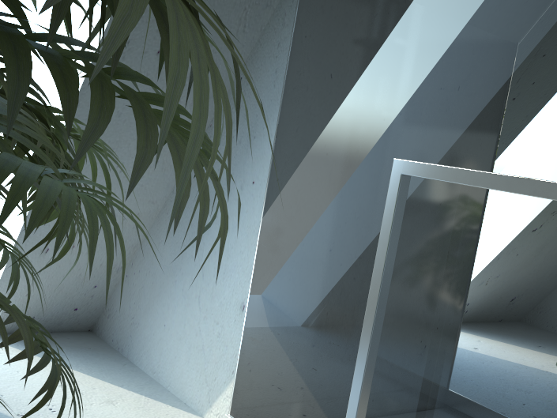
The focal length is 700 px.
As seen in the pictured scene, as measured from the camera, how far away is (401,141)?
159 cm

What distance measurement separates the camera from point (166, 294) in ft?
7.80

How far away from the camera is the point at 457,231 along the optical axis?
144 centimetres

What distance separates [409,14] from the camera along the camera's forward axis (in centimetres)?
160

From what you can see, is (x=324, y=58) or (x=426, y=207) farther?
(x=324, y=58)

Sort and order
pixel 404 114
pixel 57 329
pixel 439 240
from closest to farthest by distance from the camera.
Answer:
pixel 439 240 → pixel 404 114 → pixel 57 329

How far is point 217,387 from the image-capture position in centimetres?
208

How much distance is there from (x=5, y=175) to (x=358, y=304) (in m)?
1.25

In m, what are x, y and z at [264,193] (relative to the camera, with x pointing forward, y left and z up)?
(1.98, 0.04, 0.04)

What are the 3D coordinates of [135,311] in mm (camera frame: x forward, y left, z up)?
(2546, 520, -374)

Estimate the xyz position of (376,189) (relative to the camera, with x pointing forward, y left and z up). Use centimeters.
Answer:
(163, -23, 5)

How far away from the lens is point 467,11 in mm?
1473

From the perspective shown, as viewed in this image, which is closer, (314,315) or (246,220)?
(314,315)

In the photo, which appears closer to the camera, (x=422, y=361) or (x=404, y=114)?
(x=422, y=361)

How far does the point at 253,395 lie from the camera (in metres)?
1.94

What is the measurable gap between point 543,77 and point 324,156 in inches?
24.3

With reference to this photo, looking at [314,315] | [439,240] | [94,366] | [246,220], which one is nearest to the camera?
[439,240]

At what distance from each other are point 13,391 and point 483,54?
1629 millimetres

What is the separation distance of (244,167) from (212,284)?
1.23ft

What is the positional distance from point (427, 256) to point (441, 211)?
0.10m

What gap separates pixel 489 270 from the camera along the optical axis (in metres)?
1.37

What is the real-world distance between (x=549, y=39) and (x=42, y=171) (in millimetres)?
1099

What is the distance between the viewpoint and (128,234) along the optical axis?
8.15 ft
